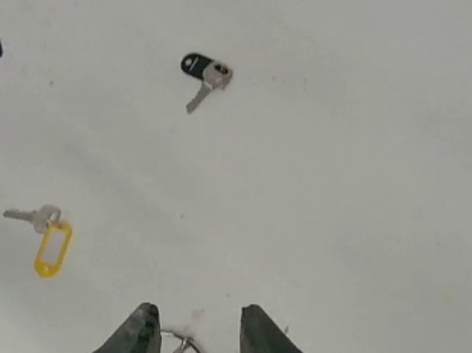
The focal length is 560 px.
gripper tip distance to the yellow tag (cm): 34.8
